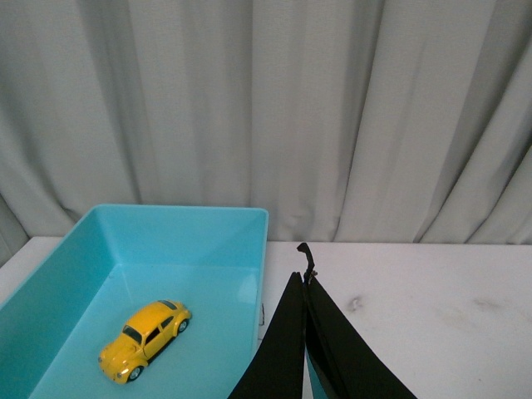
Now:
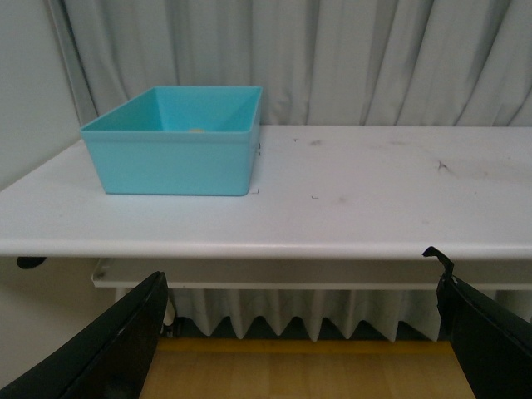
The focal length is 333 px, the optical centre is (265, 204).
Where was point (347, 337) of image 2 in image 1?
hidden
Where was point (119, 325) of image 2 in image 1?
on the gripper
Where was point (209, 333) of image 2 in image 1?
hidden
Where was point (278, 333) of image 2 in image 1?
hidden
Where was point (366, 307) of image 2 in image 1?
hidden
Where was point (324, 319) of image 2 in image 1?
hidden
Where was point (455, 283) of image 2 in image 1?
on the gripper
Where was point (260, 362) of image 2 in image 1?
hidden
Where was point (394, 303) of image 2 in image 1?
hidden
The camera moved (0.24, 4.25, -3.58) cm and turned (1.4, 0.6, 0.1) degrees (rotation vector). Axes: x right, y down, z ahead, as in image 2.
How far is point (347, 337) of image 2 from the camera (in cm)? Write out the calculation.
In image 1: hidden, so can't triangulate
Estimated depth ≈ 95.2 cm
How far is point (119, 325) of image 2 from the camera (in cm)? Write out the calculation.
In image 1: it moves with the camera, so can't triangulate
Estimated depth ≈ 7.4 cm
